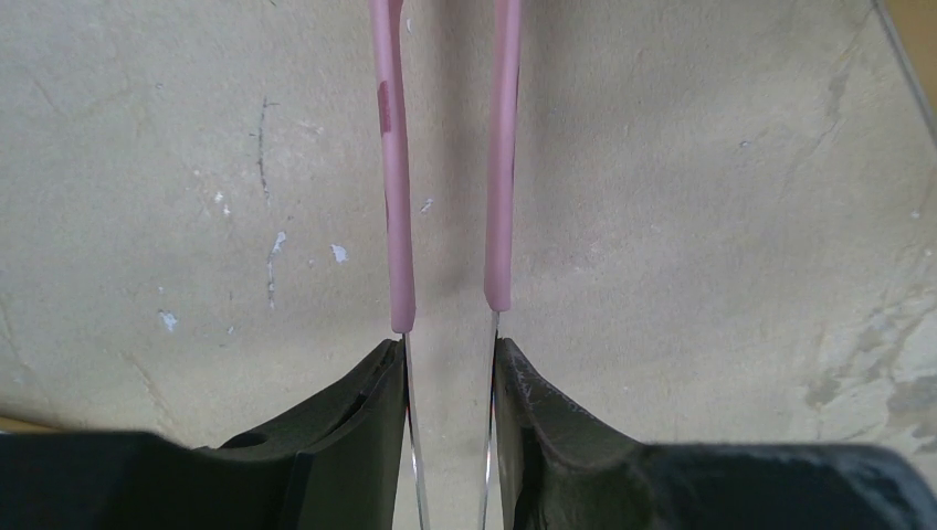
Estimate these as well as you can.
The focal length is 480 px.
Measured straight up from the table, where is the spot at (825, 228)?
0.00 meters
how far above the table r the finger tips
0.04 meters
